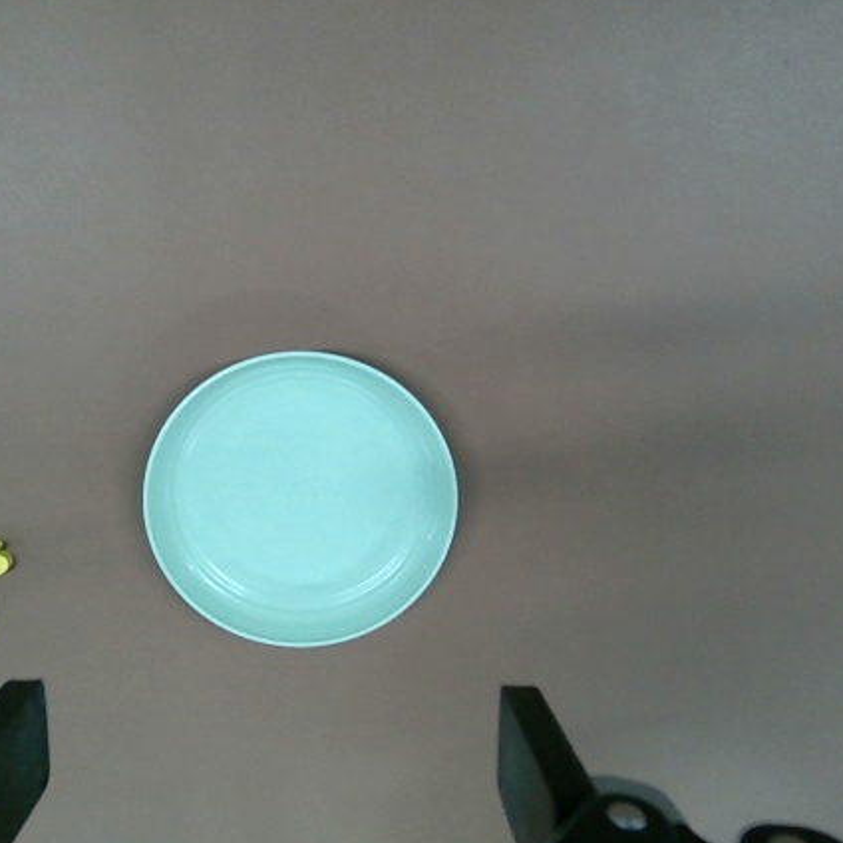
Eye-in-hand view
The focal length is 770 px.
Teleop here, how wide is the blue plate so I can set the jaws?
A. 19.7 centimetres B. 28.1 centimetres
A. 19.7 centimetres
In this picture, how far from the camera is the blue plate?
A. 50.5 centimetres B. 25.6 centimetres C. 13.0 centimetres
A. 50.5 centimetres
